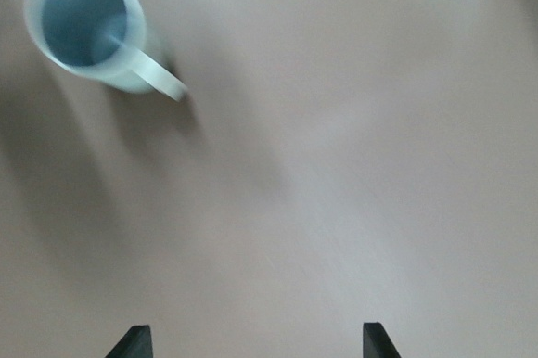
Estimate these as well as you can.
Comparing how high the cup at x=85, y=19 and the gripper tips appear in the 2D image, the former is higher.
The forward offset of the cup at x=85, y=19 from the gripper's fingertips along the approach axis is 18.7 centimetres.
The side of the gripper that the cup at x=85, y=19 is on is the left.
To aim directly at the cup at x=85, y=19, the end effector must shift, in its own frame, up.
